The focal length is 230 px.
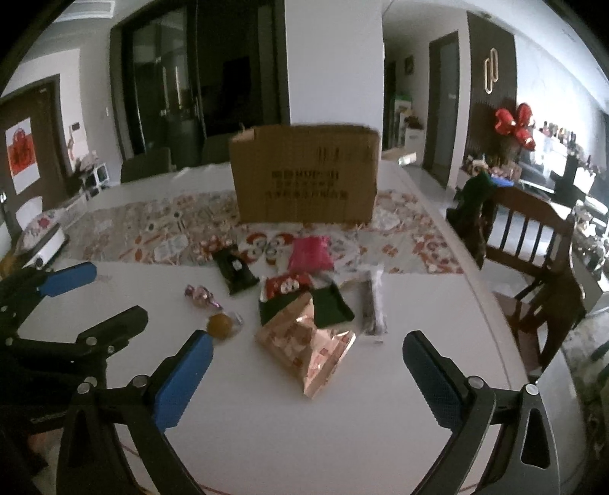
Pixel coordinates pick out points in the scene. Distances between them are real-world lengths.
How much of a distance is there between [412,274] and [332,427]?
210 mm

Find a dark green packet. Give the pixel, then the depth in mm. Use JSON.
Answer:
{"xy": [331, 307], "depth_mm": 238}

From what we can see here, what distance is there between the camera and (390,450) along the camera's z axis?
13.2 cm

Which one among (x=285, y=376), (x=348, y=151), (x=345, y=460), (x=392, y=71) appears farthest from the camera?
(x=392, y=71)

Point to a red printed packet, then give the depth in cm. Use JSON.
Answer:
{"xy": [284, 285], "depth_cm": 25.4}

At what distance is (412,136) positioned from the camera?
288.5cm

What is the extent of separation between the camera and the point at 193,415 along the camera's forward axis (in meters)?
0.156

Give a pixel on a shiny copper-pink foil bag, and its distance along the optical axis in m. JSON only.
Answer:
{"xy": [308, 343], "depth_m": 0.176}

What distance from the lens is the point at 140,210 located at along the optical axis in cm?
51.6

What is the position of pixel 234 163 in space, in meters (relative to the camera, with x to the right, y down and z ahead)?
(-0.114, -0.153, 0.330)

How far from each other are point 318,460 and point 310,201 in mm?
340

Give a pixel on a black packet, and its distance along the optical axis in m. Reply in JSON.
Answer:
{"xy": [236, 270], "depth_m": 0.290}

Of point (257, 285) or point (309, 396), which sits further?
point (257, 285)

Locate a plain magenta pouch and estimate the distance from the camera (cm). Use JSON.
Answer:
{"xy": [309, 253], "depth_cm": 29.6}

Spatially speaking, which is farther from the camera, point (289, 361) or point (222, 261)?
point (222, 261)

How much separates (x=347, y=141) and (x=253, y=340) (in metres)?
0.280

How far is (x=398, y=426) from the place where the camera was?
0.147m

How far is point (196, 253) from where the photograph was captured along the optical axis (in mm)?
340

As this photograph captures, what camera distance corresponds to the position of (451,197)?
225.8 cm

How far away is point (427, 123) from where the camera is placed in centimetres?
264.8

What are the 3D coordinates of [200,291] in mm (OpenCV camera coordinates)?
(-126, 34, 253)

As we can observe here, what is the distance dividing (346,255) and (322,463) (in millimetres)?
256

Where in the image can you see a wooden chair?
(533,258)
